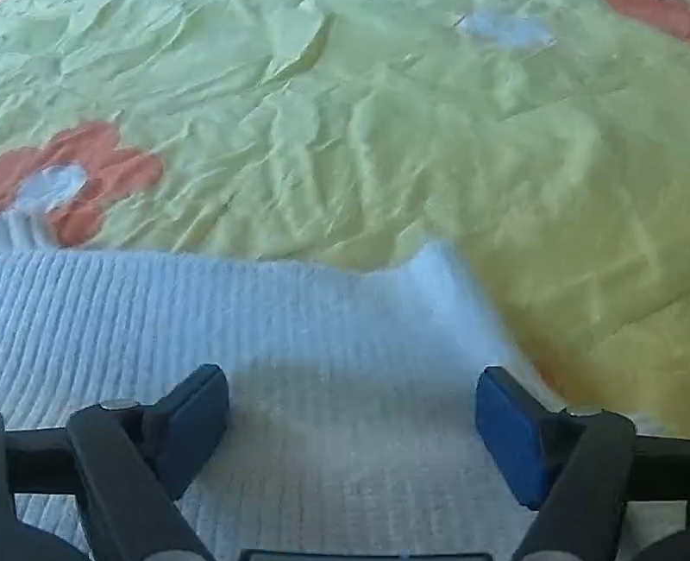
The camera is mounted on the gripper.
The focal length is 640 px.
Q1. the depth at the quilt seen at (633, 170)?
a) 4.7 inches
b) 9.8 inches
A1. b

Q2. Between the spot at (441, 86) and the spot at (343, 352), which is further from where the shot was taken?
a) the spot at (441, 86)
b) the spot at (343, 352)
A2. a

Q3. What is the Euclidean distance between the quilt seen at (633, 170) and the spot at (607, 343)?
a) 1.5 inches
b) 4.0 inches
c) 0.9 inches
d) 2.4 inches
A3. b

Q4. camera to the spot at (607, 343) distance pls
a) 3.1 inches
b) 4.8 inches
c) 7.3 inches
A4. c

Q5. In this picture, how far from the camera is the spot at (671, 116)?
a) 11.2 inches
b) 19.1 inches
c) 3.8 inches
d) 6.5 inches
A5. a

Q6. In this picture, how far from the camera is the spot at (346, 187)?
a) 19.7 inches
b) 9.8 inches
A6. b

